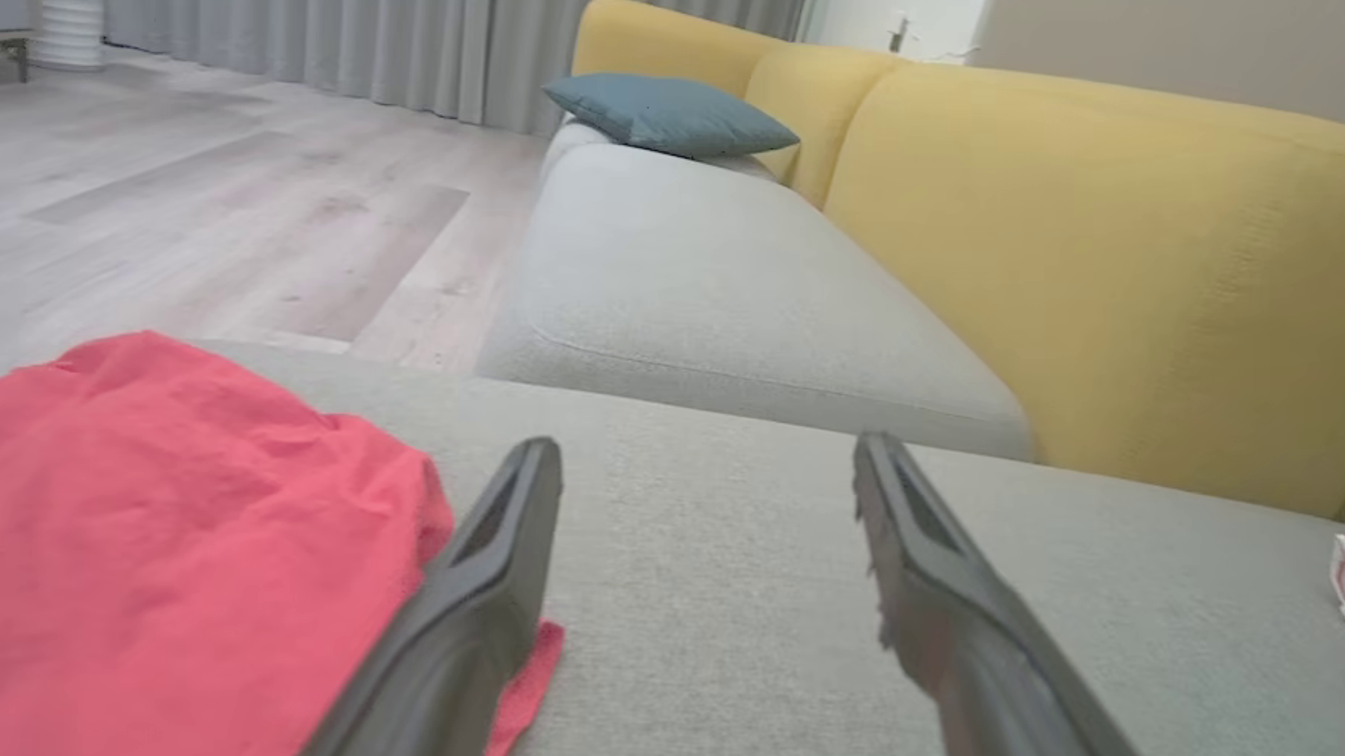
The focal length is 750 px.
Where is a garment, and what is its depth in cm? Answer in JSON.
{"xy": [142, 546], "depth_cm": 24.0}
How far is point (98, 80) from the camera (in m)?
2.546
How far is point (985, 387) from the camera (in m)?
0.778
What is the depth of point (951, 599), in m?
0.076
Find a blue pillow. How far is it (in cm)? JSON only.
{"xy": [658, 113], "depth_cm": 166.3}
